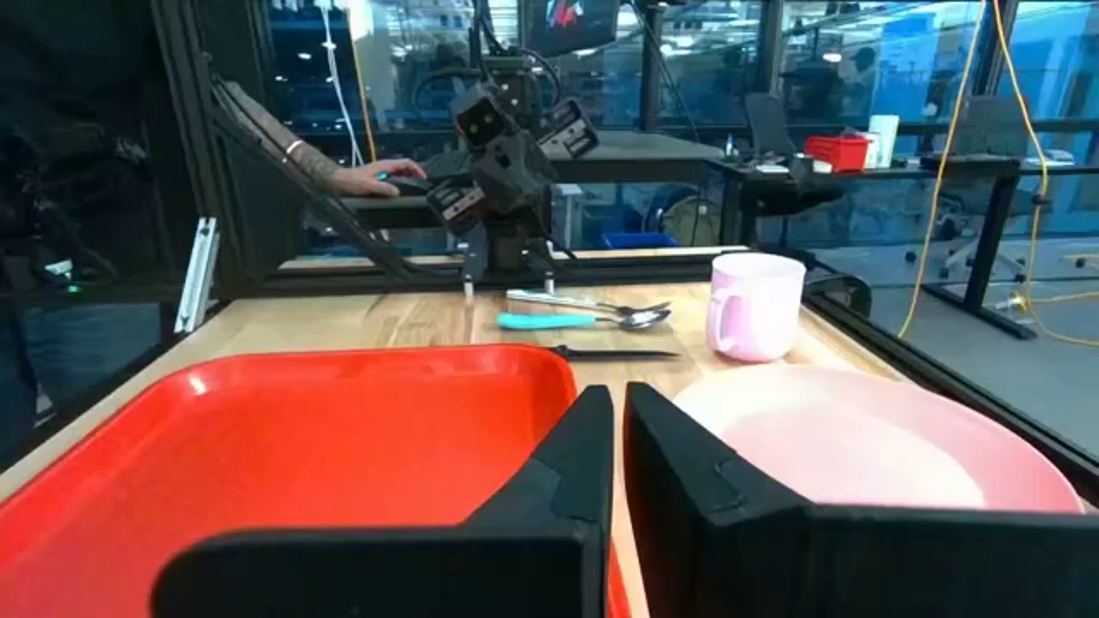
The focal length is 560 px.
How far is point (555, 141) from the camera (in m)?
0.576
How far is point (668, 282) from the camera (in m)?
0.765
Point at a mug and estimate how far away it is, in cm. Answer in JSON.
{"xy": [758, 280], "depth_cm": 50.0}
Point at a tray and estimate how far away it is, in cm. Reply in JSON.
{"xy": [333, 438], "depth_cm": 41.6}
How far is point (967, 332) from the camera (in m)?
2.644
